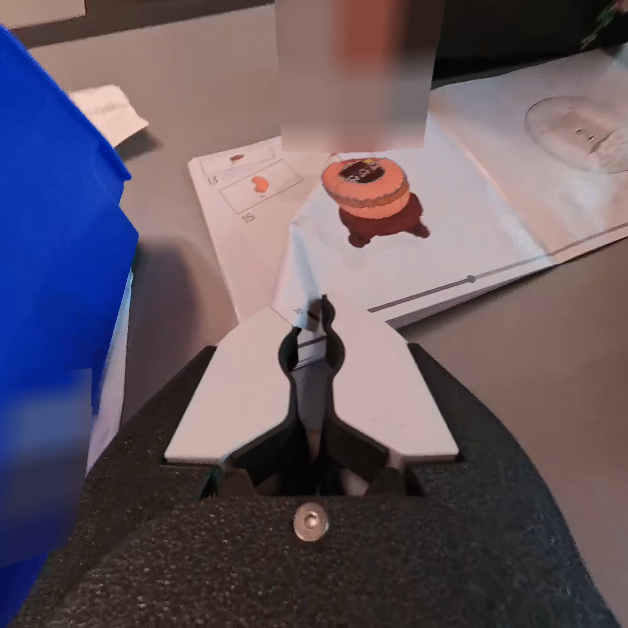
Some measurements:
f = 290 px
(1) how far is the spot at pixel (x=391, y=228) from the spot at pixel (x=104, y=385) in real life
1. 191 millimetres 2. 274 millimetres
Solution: 1
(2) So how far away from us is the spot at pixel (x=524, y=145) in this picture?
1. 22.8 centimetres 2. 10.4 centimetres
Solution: 1
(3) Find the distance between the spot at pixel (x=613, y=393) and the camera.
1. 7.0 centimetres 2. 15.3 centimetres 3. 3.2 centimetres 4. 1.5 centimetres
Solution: 2
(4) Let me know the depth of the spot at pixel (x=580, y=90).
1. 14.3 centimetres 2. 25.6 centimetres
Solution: 2
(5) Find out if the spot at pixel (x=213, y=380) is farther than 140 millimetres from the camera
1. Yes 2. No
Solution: 2
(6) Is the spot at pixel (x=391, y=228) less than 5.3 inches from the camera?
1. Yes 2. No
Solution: 2
